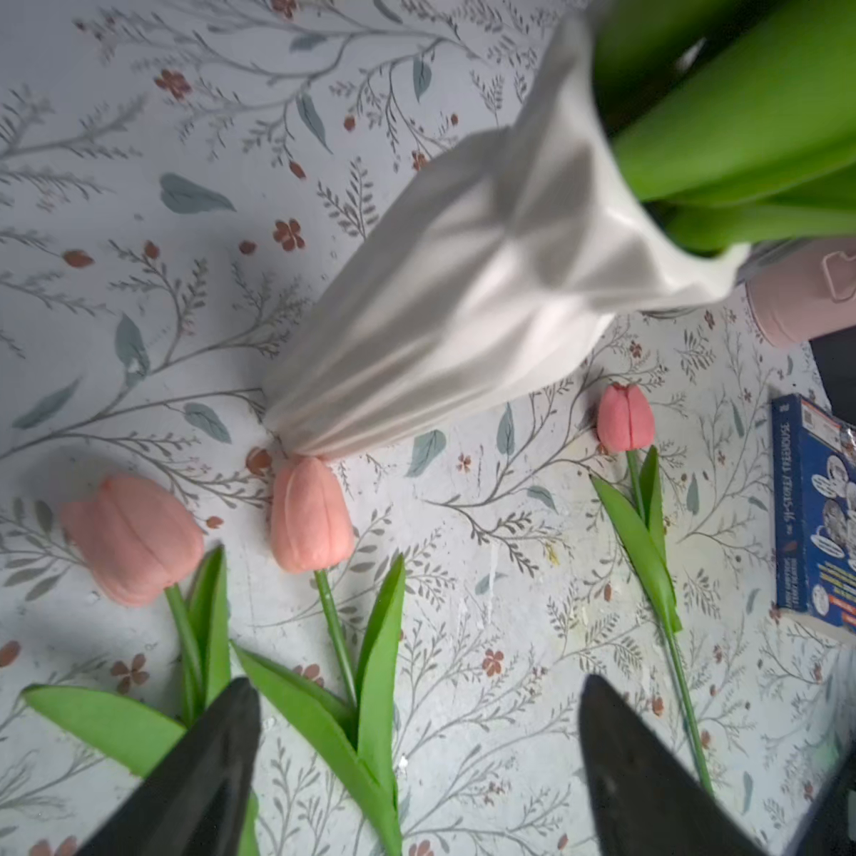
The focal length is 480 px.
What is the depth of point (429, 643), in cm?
24.1
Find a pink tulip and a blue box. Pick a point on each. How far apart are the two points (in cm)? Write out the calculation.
Pink tulip: at (135, 533), depth ≈ 15.9 cm
Blue box: at (834, 595), depth ≈ 41.6 cm
Gap in the image plane ≈ 47.0 cm
Depth gap = 41.6 − 15.9 = 25.7 cm
Distance = √(gap in the image plane² + depth gap²) = √(47.0² + 25.7²) = 53.6 cm
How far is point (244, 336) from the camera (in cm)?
22.1
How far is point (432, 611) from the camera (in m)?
0.24
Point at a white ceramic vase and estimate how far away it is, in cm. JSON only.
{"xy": [516, 245], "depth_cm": 8.7}
